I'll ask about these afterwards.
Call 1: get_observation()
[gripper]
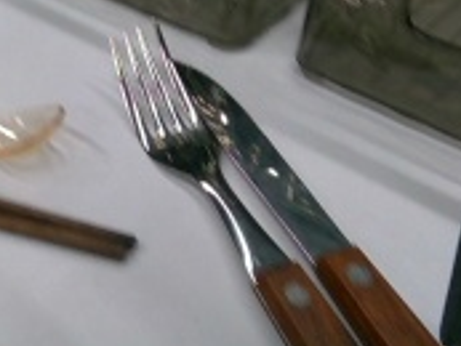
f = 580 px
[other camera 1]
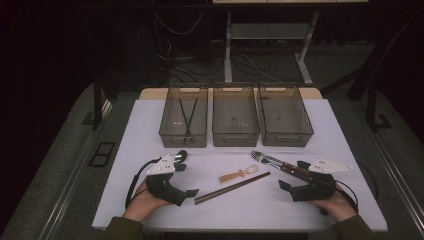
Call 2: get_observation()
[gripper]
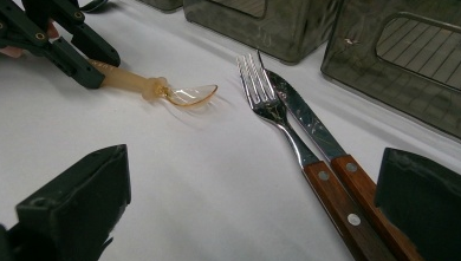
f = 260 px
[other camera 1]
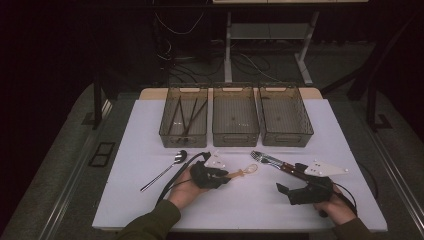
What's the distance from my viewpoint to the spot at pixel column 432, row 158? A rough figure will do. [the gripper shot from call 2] 16 cm
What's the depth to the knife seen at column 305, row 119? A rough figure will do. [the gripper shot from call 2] 18 cm
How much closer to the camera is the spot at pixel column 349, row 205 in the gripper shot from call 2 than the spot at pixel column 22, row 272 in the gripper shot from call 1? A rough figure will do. 3 cm
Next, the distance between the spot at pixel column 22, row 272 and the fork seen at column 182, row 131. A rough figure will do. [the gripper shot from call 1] 7 cm
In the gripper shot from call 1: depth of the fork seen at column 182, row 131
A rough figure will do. 20 cm
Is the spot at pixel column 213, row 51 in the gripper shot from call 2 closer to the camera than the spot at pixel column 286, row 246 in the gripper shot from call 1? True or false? False
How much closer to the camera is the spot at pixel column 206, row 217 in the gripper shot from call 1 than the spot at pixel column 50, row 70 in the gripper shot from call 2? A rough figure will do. 6 cm
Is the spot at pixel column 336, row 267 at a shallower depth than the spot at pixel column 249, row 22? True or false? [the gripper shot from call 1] True
